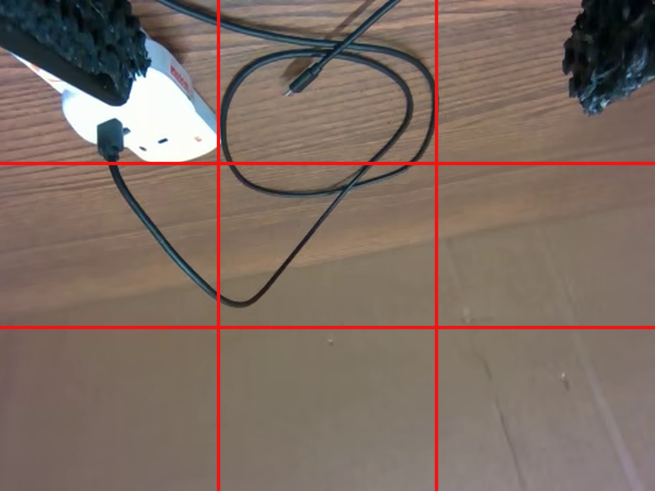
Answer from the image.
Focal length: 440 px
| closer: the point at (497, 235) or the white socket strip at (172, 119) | The white socket strip at (172, 119). |
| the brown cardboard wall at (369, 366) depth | 0.575 meters. |
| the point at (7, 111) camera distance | 0.309 meters. |
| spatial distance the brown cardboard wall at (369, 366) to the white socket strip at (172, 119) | 0.409 meters. |
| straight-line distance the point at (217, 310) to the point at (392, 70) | 0.407 meters. |
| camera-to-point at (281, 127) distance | 0.372 meters. |
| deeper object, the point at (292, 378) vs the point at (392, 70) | The point at (292, 378). |
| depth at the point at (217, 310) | 0.612 meters. |
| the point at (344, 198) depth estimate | 0.490 meters. |
